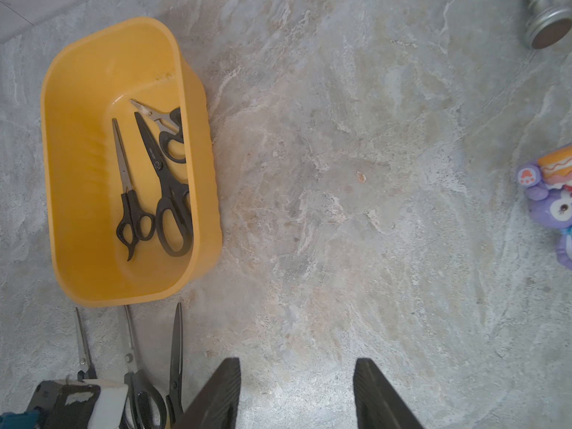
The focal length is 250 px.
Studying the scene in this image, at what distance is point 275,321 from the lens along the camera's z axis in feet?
0.843

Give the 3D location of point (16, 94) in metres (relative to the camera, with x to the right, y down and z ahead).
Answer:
(-0.394, -0.163, 0.389)

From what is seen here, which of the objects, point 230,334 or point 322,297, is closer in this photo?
point 322,297

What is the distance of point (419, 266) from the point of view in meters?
0.225

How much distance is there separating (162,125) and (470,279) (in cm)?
36.3

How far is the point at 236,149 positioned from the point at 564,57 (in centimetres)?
31.1

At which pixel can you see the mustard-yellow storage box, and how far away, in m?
(81, 148), 0.299 m

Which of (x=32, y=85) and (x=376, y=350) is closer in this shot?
(x=376, y=350)

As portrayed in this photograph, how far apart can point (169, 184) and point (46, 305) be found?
0.247 m

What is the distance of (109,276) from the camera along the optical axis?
0.966ft

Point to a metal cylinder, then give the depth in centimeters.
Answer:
[549, 18], 19.3 centimeters

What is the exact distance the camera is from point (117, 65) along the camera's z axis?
29.3 cm

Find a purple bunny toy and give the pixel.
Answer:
(567, 209)

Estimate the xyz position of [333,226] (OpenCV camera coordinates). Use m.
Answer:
(0.049, 0.012, 0.250)

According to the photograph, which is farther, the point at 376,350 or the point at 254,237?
the point at 254,237

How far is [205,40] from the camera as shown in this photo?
12.09 inches

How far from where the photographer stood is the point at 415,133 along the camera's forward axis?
0.775ft

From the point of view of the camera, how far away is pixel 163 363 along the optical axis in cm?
28.9

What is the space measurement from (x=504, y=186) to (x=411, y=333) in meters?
0.150

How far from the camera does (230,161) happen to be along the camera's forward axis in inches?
11.26
